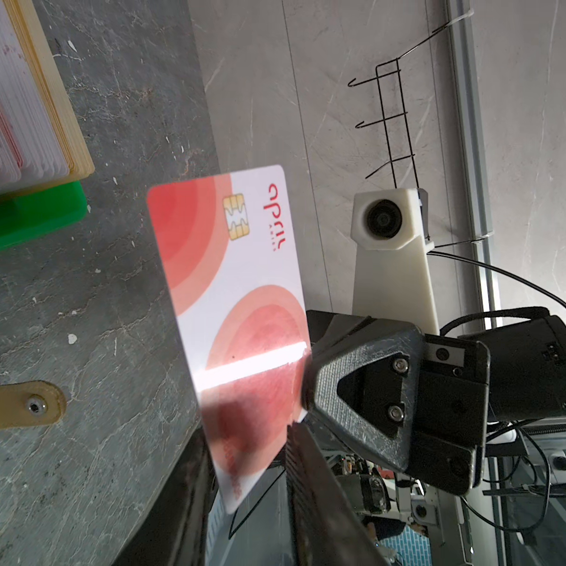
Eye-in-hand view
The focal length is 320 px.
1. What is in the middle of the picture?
It is a red and white bank card with a gold chip.
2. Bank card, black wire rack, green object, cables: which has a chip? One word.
Card
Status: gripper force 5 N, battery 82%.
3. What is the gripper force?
5 N
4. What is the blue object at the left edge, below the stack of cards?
It's green, not blue.
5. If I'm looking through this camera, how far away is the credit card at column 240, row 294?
3.6 inches.
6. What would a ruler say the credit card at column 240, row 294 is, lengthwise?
3.3 inches.
